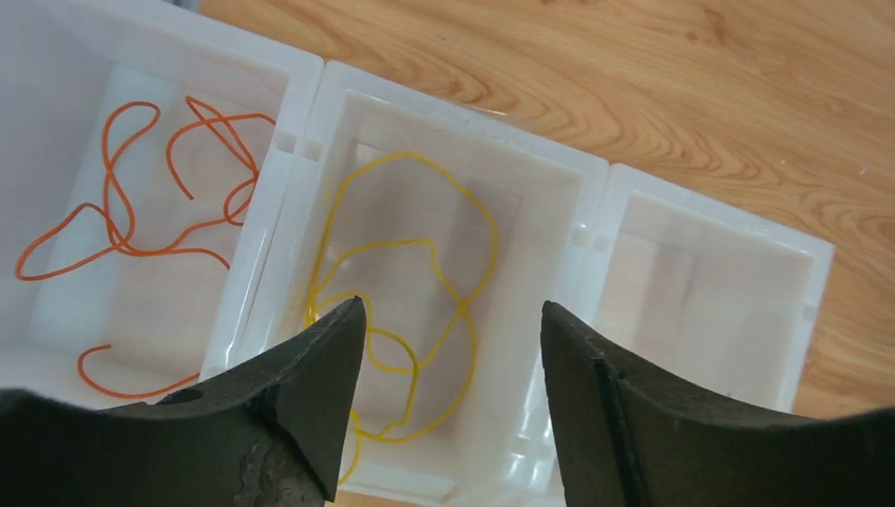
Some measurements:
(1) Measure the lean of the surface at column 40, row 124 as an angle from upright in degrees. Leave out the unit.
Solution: 0
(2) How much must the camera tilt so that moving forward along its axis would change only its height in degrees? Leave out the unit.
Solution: 9
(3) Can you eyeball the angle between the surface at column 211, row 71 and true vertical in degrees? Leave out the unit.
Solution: 3
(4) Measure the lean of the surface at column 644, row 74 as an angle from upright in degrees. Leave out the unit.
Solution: 90
